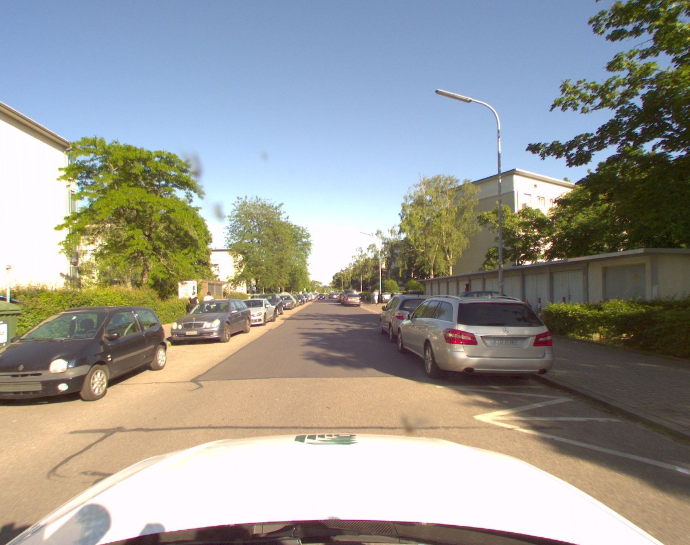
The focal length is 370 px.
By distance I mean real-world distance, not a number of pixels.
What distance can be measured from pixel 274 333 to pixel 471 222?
46.3 m

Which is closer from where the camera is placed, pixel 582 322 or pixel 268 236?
pixel 582 322

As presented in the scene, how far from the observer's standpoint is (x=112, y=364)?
592cm

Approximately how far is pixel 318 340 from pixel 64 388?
7.68 m

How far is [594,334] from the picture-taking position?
1046cm

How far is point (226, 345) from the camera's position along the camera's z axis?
11469mm

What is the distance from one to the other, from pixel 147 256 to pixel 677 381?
24108mm

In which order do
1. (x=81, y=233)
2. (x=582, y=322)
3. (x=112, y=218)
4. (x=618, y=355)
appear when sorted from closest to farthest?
(x=618, y=355), (x=582, y=322), (x=81, y=233), (x=112, y=218)

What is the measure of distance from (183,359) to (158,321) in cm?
156

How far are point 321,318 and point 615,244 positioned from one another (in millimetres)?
22135

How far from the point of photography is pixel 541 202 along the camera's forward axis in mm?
53388

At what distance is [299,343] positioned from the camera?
37.2 ft

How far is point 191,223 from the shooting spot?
22859 millimetres

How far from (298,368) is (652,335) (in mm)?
7509

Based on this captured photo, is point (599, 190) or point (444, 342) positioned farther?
point (599, 190)

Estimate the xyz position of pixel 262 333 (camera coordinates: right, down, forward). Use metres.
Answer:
(-3.44, 2.44, 14.96)

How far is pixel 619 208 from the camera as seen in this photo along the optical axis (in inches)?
463

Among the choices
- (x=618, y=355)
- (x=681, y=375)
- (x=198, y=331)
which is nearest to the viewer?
(x=681, y=375)

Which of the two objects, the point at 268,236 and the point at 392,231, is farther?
the point at 392,231

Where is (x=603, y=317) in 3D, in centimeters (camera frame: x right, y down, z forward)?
(646, 115, 988)

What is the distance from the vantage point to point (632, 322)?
8.84 m

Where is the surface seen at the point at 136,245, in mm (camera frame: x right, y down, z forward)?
(-11519, -1464, 19885)

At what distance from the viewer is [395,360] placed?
8500mm
